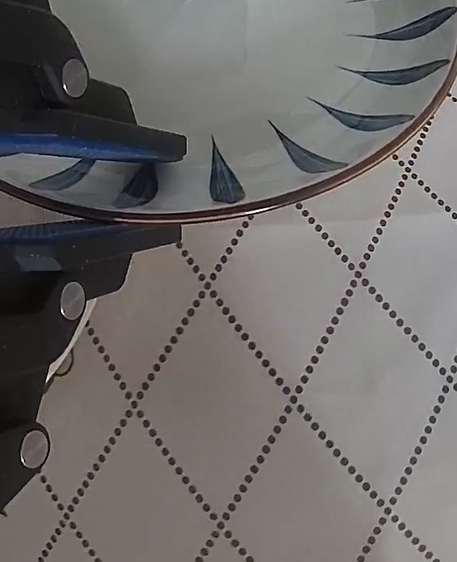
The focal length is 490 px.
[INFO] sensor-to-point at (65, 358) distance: 21.7 cm
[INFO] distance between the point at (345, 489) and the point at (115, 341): 11.8 cm
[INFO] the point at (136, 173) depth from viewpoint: 12.5 cm
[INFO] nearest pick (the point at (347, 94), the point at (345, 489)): The point at (347, 94)
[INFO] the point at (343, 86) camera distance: 12.9 cm
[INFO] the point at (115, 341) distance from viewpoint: 21.7 cm
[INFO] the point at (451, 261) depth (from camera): 21.2 cm
